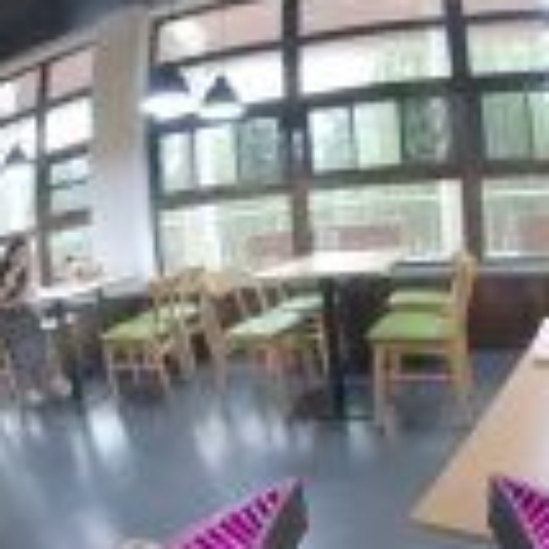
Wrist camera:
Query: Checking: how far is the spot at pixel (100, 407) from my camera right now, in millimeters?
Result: about 2797 mm
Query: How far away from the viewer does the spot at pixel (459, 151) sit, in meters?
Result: about 2.809 m
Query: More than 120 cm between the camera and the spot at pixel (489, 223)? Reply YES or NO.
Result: YES
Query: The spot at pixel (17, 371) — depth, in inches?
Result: about 105.7 in
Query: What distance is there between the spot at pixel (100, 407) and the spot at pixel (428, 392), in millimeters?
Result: about 2148 mm
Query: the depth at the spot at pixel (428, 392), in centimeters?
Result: about 240.6 cm
